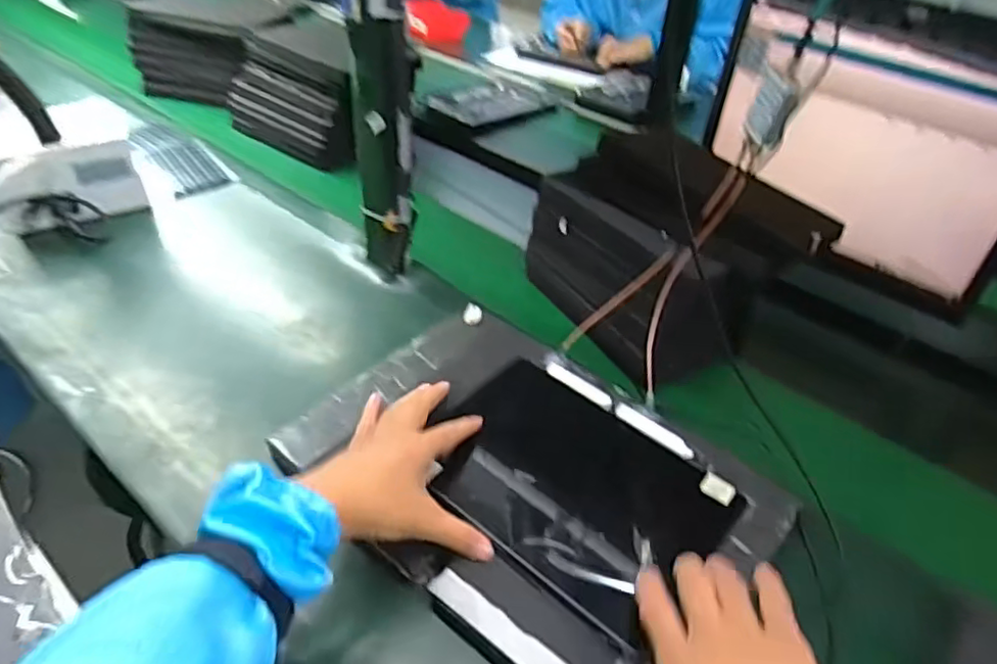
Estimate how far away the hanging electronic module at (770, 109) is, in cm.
44.1
